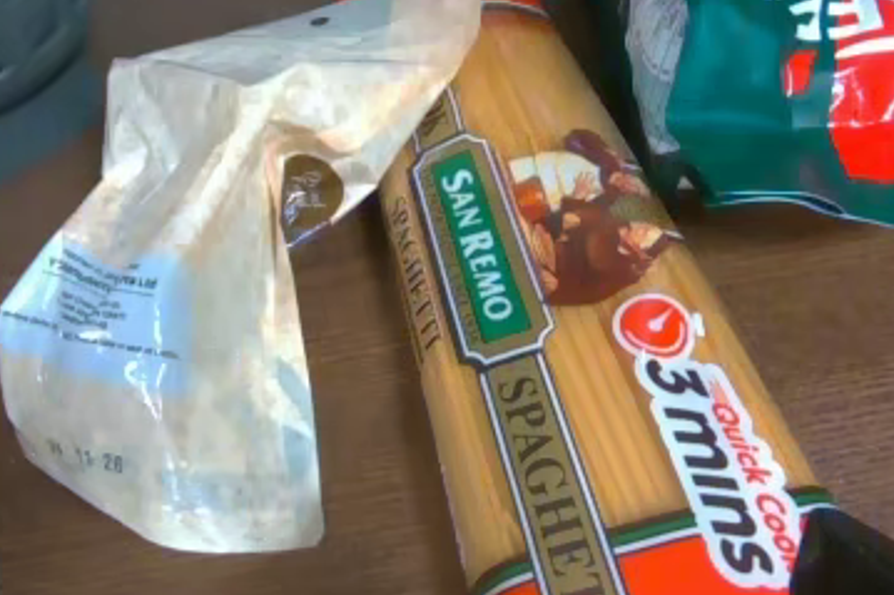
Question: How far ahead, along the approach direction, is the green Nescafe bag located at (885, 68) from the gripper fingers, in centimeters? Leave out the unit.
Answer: 16.0

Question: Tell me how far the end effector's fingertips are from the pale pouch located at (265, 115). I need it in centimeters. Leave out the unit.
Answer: 15.5

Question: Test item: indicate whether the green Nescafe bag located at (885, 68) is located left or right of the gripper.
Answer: right

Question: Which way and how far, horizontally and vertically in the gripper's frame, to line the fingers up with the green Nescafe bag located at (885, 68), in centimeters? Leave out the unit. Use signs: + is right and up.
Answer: [14.0, 2.4]

